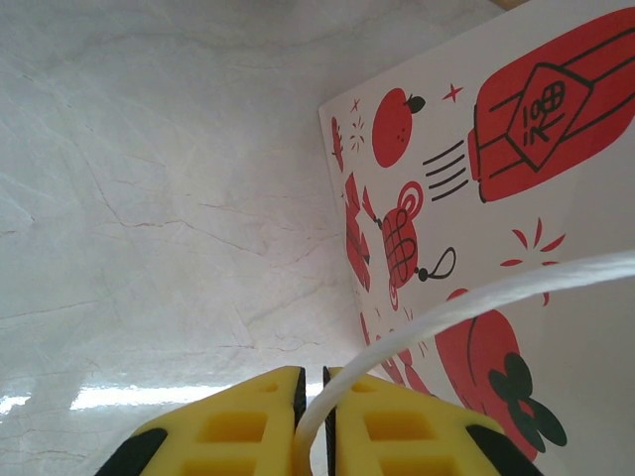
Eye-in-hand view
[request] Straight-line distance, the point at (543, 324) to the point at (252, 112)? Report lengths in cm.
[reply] Roughly 22.0 cm.
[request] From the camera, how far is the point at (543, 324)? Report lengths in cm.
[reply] Roughly 11.7 cm.
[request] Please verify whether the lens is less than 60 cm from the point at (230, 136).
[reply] Yes.
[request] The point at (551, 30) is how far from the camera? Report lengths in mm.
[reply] Roughly 97 mm.
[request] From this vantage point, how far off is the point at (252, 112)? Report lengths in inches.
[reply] Roughly 10.6 in.
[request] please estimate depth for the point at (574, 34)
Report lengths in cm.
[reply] Roughly 9.2 cm.
